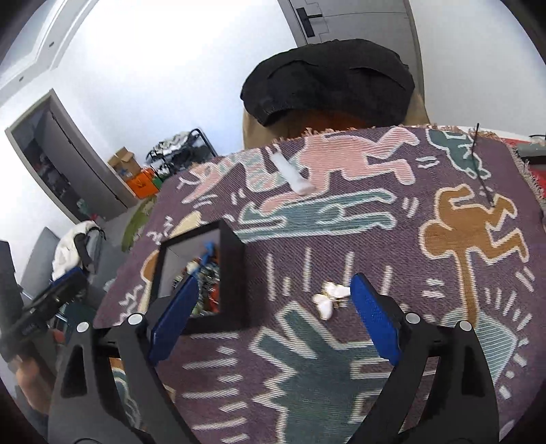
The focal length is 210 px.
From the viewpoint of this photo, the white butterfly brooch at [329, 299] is 192 mm away.
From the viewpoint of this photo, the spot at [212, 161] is 436 mm away.
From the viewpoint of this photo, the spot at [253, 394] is 153 mm away.
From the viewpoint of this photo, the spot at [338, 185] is 292 mm away.
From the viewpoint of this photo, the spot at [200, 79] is 1332 mm away.
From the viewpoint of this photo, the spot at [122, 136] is 1783 mm away.
